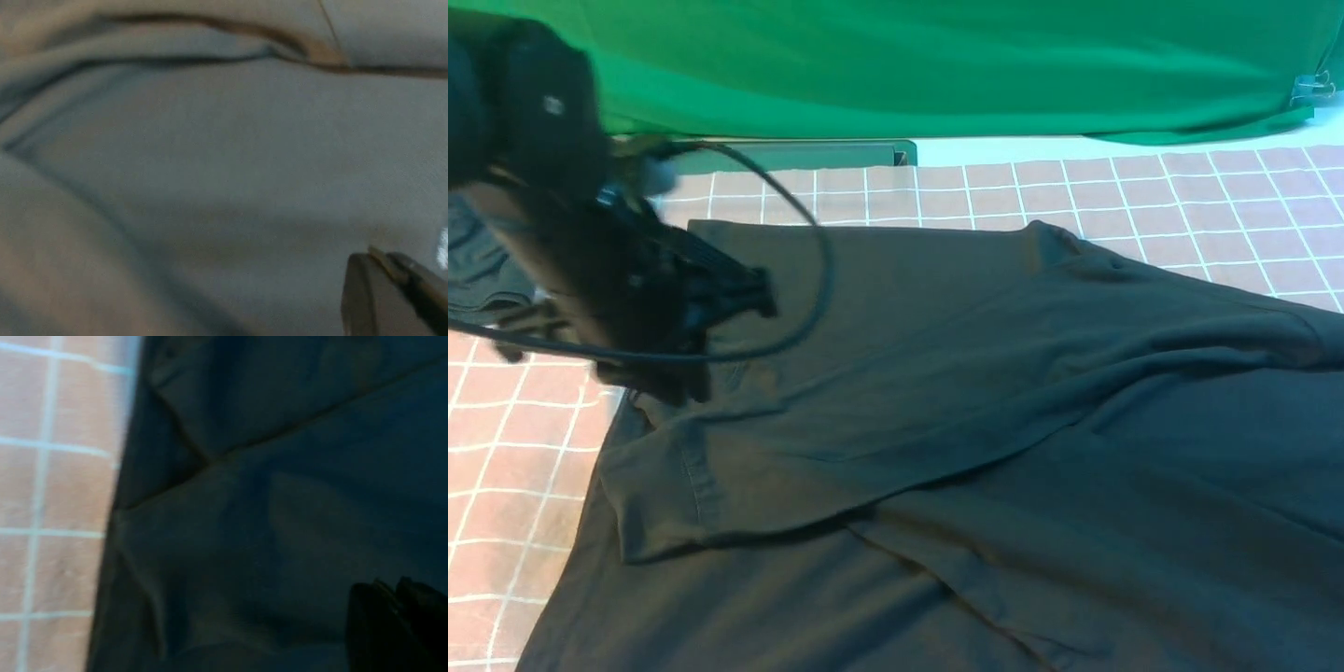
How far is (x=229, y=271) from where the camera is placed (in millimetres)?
241

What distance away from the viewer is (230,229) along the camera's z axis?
0.789ft

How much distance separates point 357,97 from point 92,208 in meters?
0.16

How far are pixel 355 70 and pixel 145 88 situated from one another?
0.12 metres

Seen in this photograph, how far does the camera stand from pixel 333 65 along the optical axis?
0.23m

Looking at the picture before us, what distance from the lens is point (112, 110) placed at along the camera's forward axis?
247 mm

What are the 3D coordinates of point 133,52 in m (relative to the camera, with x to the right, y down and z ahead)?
(-0.052, -0.066, 0.244)

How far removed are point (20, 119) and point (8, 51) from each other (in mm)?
41

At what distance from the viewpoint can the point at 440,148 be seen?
0.22 meters

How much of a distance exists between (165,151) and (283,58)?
0.08m

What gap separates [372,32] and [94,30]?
0.15 meters

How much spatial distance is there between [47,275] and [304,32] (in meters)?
0.21

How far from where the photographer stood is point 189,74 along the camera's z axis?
0.24m

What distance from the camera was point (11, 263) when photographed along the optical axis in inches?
10.19

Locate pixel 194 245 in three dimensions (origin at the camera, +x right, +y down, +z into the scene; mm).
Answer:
(-17, 45, 244)

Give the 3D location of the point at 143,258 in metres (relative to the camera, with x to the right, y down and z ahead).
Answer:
(-0.048, 0.053, 0.248)

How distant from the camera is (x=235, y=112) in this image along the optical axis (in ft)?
0.78

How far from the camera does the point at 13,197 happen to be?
257 millimetres
